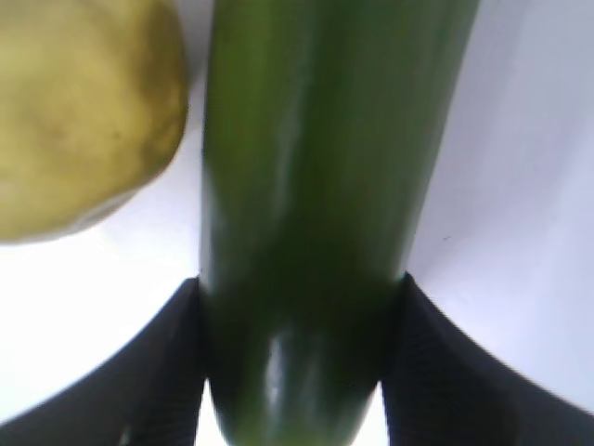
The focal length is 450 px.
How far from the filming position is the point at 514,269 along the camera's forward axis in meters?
0.122

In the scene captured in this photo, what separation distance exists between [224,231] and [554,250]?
0.283ft

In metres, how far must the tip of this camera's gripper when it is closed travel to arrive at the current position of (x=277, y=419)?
0.032

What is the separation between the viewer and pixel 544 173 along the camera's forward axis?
0.112m

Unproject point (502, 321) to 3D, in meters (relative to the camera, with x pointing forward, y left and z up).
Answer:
(0.127, -0.056, -0.032)

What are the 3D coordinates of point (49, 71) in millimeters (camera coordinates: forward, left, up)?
(62, 34, 18)

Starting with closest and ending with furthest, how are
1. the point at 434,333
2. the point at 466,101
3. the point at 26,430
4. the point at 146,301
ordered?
the point at 26,430 < the point at 434,333 < the point at 466,101 < the point at 146,301

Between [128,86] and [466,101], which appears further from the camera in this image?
[466,101]

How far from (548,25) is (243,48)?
0.231ft

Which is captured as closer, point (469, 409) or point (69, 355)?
point (469, 409)

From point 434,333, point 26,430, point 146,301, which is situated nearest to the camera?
point 26,430

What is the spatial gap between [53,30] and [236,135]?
0.031 meters

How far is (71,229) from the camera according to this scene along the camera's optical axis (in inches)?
3.23

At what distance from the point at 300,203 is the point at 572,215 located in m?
0.077

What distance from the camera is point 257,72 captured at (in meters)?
0.075

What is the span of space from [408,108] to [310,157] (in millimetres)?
19

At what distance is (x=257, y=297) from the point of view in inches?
3.44

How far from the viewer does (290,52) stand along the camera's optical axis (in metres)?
0.071

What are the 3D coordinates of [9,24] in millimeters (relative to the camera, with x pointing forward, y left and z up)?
(58, 37, 23)

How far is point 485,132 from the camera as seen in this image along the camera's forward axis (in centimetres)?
11.1

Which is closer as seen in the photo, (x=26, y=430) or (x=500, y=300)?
(x=26, y=430)

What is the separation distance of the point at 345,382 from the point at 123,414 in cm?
4.9

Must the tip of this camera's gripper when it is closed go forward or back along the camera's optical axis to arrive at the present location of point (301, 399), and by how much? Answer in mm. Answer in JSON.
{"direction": "back", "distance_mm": 27}

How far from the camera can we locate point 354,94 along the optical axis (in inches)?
2.87

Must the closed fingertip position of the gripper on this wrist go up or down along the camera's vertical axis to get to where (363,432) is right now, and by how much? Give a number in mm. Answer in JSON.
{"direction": "down", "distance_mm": 46}

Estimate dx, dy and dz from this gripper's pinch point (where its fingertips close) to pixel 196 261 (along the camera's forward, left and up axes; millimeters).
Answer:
(10, 28, 9)

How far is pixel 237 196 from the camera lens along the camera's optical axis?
0.084 metres
